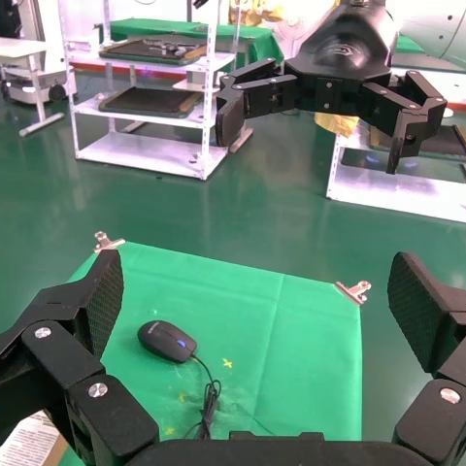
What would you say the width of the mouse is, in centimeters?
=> Roughly 5.6cm.
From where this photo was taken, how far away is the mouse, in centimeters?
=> Roughly 73.1cm.
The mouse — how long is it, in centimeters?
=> Roughly 10.5cm.
